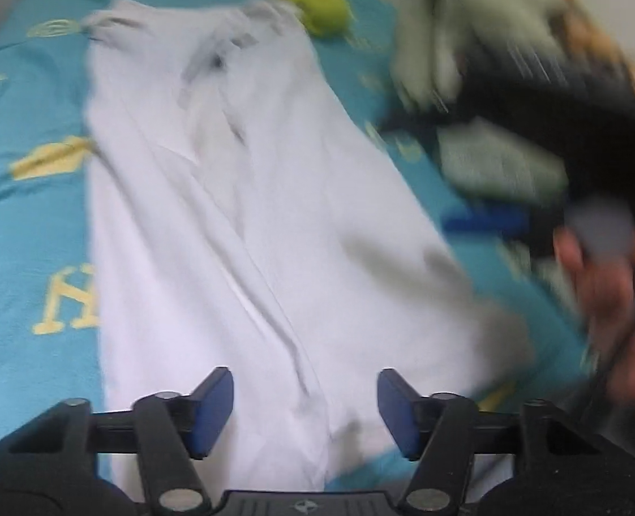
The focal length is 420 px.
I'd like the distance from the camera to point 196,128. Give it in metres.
0.371 metres
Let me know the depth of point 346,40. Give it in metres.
0.733 metres
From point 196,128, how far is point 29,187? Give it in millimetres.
163 millimetres
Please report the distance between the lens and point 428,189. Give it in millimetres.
431 millimetres
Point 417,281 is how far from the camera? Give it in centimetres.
31.8 centimetres
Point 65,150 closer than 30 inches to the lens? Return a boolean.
true
